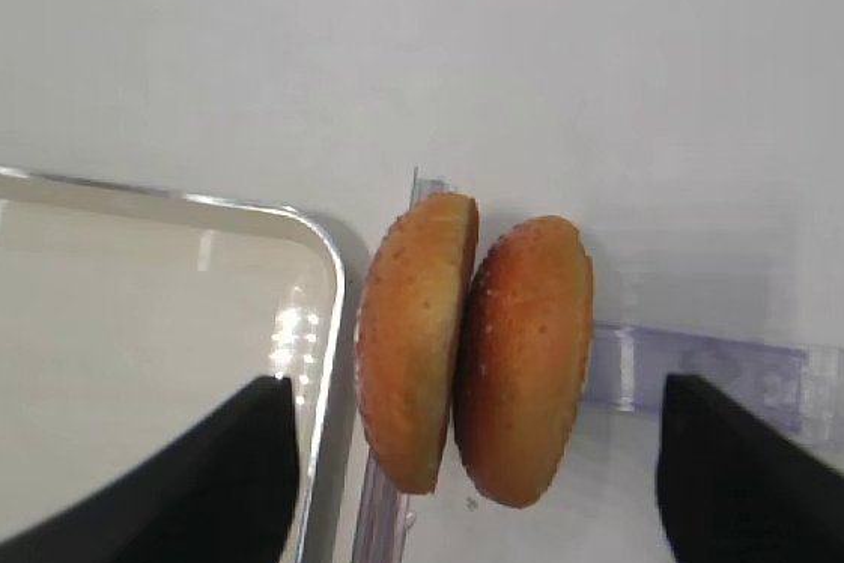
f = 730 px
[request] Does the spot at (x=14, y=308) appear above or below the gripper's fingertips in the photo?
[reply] Above
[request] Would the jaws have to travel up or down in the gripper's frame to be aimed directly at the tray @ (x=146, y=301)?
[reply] down
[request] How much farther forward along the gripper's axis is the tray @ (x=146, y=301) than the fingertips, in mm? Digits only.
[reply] 174
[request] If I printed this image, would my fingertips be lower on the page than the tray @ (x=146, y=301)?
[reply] Yes
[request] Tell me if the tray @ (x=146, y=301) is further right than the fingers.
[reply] No
